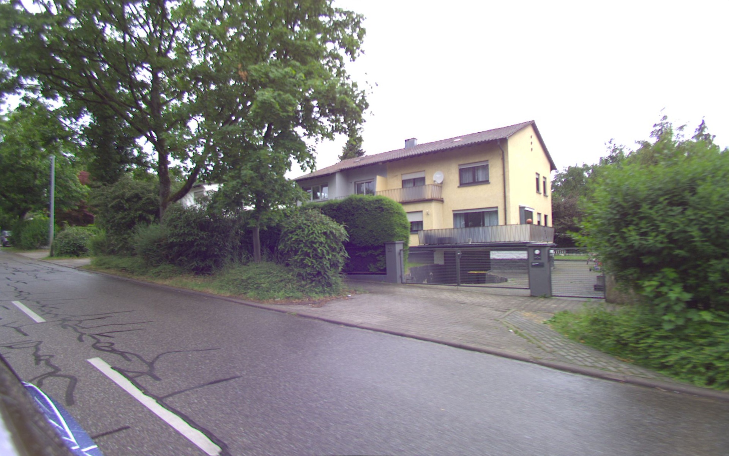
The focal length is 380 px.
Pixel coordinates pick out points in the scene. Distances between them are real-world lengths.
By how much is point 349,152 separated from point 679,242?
48.3 metres

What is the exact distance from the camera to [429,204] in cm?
2402

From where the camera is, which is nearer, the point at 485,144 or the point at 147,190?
the point at 147,190

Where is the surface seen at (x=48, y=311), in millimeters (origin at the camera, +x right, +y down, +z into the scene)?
(-6074, 1604, 7419)

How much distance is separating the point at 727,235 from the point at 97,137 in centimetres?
2221

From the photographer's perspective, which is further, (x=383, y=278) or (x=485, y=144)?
(x=485, y=144)

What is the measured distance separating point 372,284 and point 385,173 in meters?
17.0

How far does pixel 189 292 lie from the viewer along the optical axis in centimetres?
1099

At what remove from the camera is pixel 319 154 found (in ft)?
42.8

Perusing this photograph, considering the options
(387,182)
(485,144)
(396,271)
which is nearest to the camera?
(396,271)

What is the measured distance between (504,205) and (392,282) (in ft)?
43.3

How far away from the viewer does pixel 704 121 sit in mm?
35273

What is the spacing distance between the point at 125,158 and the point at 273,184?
14549 millimetres

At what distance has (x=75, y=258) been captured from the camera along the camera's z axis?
23.9 meters

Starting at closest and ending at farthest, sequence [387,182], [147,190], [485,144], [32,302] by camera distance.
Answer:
[32,302] < [147,190] < [485,144] < [387,182]

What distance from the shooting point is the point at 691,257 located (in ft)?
15.9

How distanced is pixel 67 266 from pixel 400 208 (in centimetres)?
1864

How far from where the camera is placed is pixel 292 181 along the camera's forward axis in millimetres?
10110

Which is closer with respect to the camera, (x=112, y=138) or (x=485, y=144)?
(x=112, y=138)

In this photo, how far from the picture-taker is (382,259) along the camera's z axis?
1238 centimetres

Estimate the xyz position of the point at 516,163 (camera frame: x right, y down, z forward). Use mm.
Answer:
(9773, -3814, 23505)

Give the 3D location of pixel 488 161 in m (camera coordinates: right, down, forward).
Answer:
(7.94, -3.87, 23.10)

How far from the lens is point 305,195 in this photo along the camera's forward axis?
423 inches
